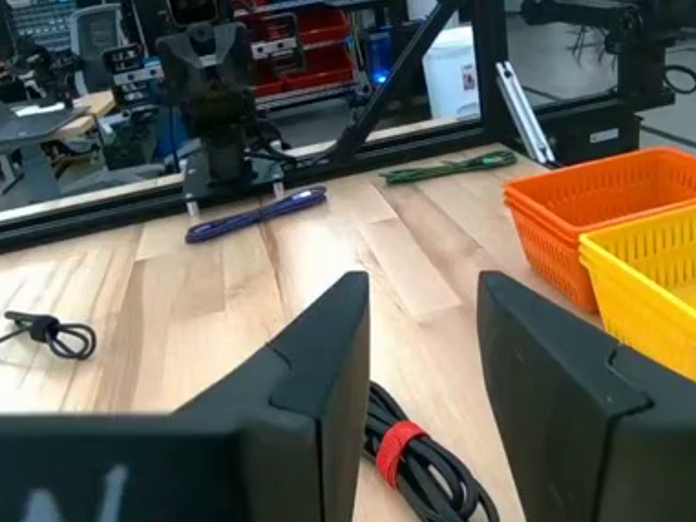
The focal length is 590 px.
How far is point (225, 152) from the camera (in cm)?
73.7
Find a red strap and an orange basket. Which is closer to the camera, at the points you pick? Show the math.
Red strap: at (402, 431), depth ≈ 29.9 cm
Orange basket: at (570, 201), depth ≈ 50.0 cm
Comparison: 29.9 < 50.0
Closer: red strap
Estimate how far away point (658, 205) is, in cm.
51.1
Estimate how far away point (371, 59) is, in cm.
462.8
